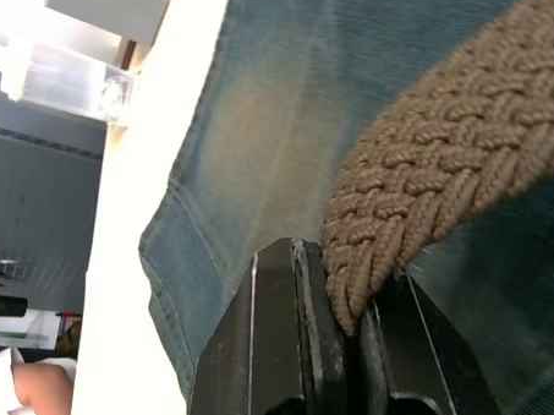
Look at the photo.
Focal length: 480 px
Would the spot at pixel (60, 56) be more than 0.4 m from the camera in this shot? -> yep
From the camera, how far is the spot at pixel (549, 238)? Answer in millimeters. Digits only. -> 90
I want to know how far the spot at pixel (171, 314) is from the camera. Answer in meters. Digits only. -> 0.306
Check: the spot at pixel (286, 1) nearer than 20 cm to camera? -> nope
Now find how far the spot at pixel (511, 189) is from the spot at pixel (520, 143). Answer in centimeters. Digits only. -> 0.6
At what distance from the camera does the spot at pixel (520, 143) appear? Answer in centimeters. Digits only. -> 6.0
